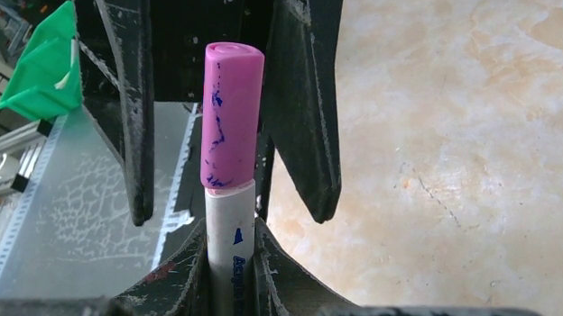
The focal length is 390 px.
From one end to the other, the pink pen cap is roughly 0.033 m.
